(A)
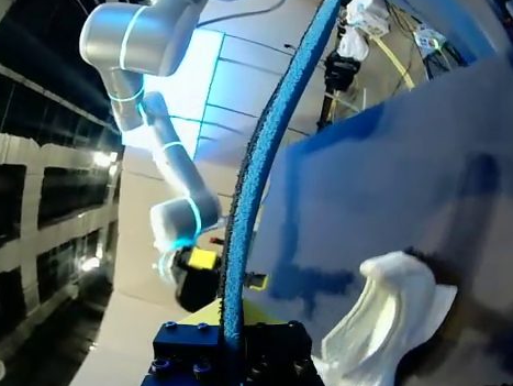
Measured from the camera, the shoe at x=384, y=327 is 0.2 m away.
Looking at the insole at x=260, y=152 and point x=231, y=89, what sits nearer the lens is the insole at x=260, y=152.
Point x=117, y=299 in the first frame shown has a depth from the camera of 2.3 m.
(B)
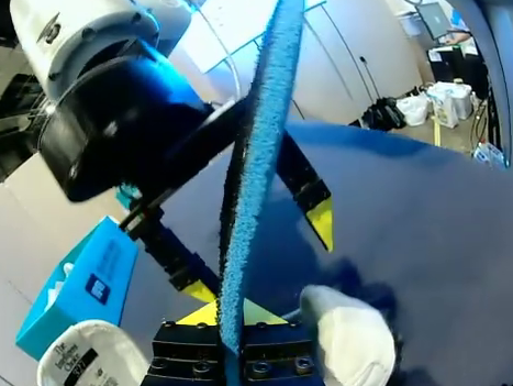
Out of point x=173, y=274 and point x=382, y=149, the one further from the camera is point x=382, y=149.
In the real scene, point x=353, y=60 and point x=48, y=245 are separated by 3.5 m, point to point.
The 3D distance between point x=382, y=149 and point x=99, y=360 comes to 0.5 m.
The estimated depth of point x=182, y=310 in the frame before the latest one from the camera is 2.5 m.
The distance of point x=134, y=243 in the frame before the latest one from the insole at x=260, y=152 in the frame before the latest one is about 2.6 m.
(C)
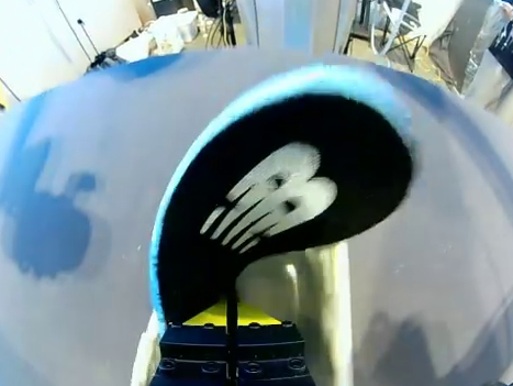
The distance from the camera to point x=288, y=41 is 0.5 m.
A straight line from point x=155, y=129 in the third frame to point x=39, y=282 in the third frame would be 0.2 m long.
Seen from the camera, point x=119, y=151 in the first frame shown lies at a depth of 5.8 m.
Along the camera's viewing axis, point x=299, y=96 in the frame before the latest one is 2.0 m out.
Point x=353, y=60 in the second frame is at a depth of 1.9 m.
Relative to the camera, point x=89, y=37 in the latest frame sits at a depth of 1.4 m.
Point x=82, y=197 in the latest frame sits 0.2 m from the camera.
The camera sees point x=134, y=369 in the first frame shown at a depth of 1.6 m.
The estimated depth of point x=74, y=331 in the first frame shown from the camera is 3.7 m.
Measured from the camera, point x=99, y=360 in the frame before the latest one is 0.1 m away.
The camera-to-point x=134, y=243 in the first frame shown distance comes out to 2.3 m.
